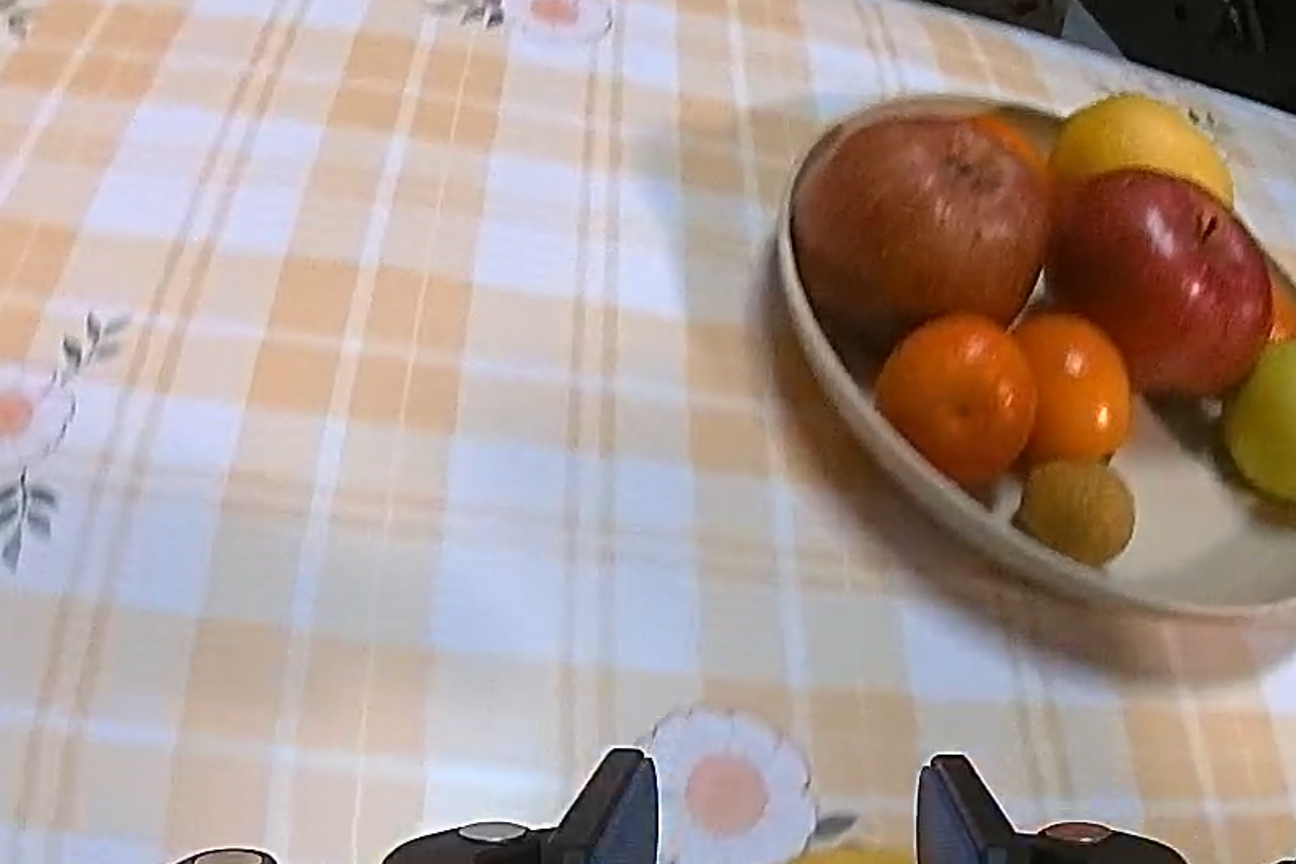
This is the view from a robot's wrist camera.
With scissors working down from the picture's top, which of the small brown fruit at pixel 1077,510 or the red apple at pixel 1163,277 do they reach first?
the red apple
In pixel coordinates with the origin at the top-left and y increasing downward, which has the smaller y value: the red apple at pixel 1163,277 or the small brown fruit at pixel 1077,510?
the red apple
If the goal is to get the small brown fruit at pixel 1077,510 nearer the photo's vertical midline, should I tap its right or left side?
right
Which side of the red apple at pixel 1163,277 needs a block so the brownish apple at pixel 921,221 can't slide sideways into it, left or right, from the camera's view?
left
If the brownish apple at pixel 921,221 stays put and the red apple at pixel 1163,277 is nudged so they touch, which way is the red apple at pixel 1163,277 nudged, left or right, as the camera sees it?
left
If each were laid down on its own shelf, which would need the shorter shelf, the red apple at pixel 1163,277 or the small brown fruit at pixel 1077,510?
the small brown fruit
